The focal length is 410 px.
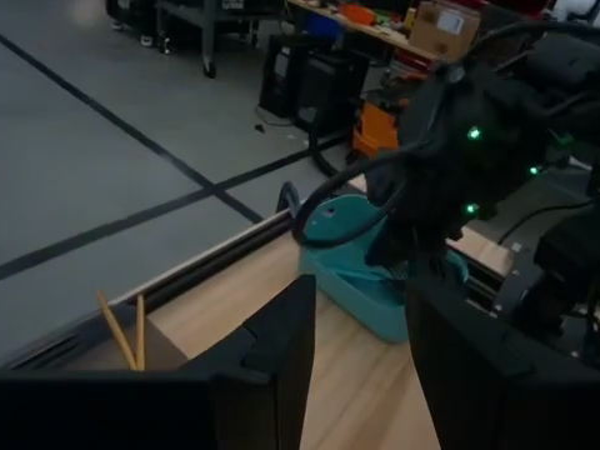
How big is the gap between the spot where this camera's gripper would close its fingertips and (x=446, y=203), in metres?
0.253

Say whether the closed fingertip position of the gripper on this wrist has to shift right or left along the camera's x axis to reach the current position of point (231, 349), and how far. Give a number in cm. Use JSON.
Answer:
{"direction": "left", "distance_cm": 2.9}

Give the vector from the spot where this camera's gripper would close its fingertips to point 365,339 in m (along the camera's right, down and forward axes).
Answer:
(0.061, 0.117, 0.371)

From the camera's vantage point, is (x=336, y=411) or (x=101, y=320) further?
(x=336, y=411)

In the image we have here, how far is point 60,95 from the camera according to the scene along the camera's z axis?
255.5 centimetres

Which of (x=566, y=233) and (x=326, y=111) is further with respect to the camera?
(x=326, y=111)

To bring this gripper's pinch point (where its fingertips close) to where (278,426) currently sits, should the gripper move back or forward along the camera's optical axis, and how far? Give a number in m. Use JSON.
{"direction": "back", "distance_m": 0.046}

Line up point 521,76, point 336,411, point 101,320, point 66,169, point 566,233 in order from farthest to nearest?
point 66,169 > point 566,233 > point 336,411 > point 101,320 > point 521,76

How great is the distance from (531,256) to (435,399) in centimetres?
65.1

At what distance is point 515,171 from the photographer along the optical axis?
307mm

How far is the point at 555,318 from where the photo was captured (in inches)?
20.08

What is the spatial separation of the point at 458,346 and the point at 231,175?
2.217 m

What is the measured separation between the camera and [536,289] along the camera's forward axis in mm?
519

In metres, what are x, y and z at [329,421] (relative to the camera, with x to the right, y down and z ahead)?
(0.029, 0.192, 0.390)

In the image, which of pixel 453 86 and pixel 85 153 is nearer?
pixel 453 86

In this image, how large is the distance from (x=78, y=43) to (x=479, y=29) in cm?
295.8

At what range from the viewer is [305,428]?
0.381m

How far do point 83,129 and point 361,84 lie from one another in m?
1.767

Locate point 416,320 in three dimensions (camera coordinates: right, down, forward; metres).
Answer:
(0.028, 0.023, 0.093)

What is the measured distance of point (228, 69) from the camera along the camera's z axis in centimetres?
349.4

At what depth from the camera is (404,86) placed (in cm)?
241.8

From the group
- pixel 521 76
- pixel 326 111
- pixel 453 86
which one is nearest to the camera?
pixel 453 86

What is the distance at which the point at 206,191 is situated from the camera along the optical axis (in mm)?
2069

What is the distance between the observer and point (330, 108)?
8.891 feet

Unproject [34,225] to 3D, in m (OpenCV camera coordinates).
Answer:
(-1.037, 0.003, 1.655)

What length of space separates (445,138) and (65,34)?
3.939 m

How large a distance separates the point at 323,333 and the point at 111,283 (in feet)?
4.055
